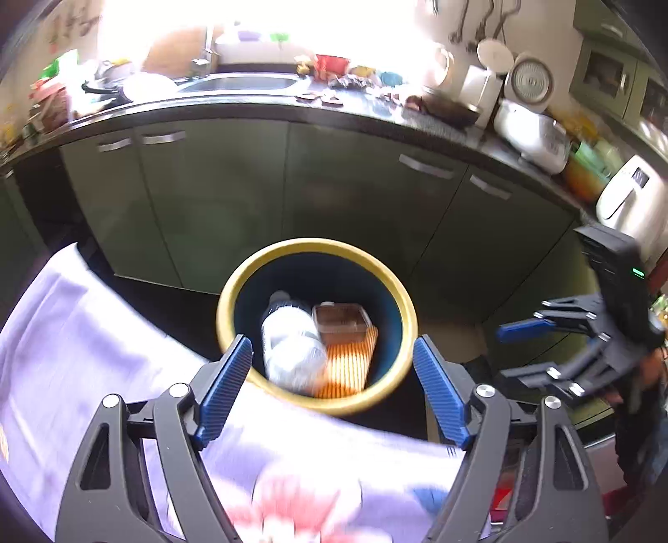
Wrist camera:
1. camera to the brown plastic tray distance pls
Report lengths in cm. Number only. If it isn't there, say 'None'.
34.1
2. Estimate how far from the lens the yellow-rimmed bin is. Report lengths in cm. Number only. If it isn't there, say 'None'.
36.0
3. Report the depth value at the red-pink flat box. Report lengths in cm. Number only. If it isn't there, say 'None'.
None
4. Does the spot at 493,309 or the spot at 388,145 sit farther from the camera?
spot at 493,309
5. The spot at 422,101: more than 30cm from the lens or not? (yes/no)
Yes
